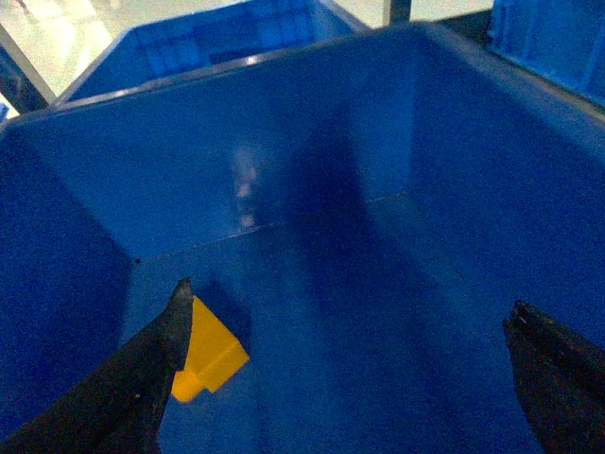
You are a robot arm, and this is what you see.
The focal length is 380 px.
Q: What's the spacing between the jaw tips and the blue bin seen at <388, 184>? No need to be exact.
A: I'd put it at 31 cm.
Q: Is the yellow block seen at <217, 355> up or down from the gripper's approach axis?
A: It's down.
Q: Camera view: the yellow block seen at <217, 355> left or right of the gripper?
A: Left, that's it.
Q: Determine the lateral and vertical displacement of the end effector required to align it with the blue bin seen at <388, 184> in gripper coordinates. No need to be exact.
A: Go 7 cm right and 9 cm down.
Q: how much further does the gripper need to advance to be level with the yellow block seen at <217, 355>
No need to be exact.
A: 11 cm forward.
